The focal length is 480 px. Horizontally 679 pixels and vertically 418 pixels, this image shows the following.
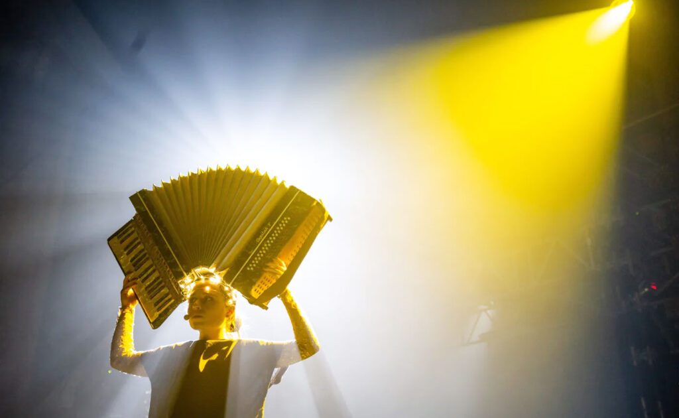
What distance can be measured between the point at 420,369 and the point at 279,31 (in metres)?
5.55

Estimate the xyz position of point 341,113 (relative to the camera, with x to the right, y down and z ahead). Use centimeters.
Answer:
(2, -130, 654)

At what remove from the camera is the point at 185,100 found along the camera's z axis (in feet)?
19.3

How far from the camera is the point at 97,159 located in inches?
210

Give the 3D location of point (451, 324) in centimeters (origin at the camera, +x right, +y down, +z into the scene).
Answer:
(185, 190, 791)

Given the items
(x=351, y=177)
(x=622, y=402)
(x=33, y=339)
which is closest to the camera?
(x=33, y=339)

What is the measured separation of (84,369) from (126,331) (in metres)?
3.61

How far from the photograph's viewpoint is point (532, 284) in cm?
717

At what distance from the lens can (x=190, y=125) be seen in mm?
5930

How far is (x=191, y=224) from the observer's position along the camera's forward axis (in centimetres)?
228

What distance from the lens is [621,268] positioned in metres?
6.10

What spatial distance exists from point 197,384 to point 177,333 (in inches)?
179

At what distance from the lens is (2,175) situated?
14.6 ft

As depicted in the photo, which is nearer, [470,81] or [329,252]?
[470,81]

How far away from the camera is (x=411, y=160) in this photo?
7117 millimetres

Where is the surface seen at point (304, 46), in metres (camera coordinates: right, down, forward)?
(-0.45, -2.10, 6.22)

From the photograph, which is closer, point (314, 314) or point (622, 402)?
point (622, 402)

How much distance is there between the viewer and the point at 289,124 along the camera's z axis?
20.9ft

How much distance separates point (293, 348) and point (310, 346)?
0.08 m

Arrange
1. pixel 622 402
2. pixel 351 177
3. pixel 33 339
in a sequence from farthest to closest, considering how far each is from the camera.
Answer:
pixel 351 177 → pixel 622 402 → pixel 33 339

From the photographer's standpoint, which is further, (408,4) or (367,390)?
(367,390)

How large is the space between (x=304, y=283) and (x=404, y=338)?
6.38 ft

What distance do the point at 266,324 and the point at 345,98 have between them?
3440 millimetres
